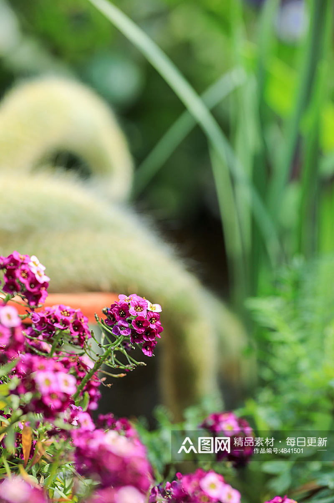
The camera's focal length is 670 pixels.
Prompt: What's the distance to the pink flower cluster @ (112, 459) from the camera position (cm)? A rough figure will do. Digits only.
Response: 18

